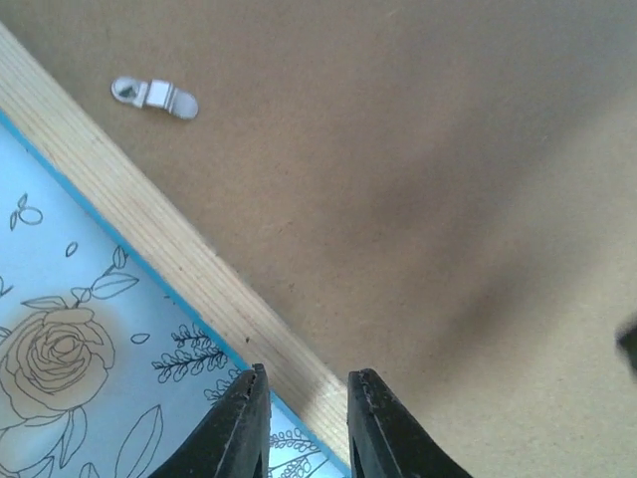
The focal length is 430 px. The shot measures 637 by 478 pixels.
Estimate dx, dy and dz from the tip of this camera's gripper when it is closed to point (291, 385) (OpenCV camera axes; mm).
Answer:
(-5, 4, 17)

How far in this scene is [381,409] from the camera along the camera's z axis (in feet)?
0.23

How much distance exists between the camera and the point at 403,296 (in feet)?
0.46

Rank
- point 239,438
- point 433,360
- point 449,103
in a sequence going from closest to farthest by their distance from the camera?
point 239,438
point 433,360
point 449,103

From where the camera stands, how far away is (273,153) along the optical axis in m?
0.13

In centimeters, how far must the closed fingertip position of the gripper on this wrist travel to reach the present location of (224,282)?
3.6

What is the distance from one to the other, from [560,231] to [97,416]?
16.8 cm

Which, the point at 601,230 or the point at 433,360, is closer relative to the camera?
the point at 433,360

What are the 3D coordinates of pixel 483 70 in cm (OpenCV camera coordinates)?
(6.5, -6.7, 17.2)

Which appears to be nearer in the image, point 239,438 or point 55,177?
point 239,438

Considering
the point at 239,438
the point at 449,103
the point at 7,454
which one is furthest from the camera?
the point at 449,103

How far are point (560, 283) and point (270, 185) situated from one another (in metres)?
0.11

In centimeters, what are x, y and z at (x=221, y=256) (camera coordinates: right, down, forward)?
(-2.8, 0.5, 12.1)

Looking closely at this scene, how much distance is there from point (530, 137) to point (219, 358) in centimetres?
14.4

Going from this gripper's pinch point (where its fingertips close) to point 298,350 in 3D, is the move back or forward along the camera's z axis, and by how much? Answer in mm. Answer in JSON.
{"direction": "forward", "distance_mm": 21}

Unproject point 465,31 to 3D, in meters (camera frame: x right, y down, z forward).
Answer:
(0.058, -0.083, 0.173)

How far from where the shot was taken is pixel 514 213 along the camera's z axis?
0.532 feet

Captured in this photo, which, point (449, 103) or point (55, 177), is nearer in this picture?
point (55, 177)

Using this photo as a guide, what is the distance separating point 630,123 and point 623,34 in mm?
47

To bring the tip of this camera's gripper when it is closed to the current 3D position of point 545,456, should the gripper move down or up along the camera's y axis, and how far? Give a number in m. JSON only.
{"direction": "down", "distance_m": 0.038}

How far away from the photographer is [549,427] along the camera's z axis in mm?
148

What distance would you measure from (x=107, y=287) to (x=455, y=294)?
10.8 centimetres

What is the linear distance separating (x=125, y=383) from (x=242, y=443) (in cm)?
6.0

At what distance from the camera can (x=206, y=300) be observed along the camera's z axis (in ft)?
0.35

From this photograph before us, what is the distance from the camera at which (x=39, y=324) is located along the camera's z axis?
105 mm

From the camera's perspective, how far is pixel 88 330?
109mm

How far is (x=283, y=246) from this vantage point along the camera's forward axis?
128 mm
